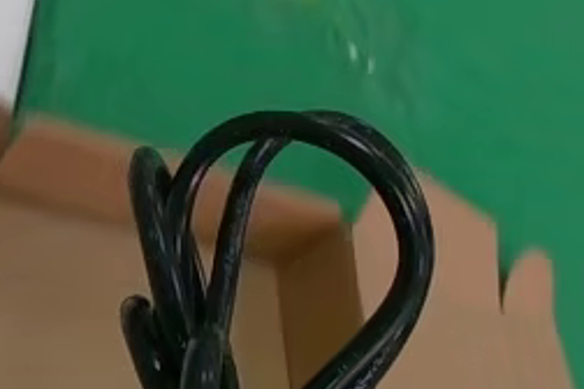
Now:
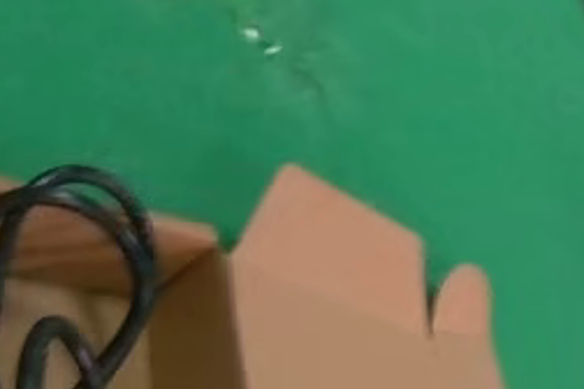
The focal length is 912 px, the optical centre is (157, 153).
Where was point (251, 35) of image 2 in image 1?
[352, 53]
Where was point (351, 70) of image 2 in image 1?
[434, 84]
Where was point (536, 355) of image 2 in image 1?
out of view
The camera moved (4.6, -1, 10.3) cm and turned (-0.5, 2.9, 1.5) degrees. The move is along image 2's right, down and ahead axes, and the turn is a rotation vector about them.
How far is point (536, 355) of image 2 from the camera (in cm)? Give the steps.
In image 1: out of view, so can't triangulate
Depth by eye ≈ 52.6 cm
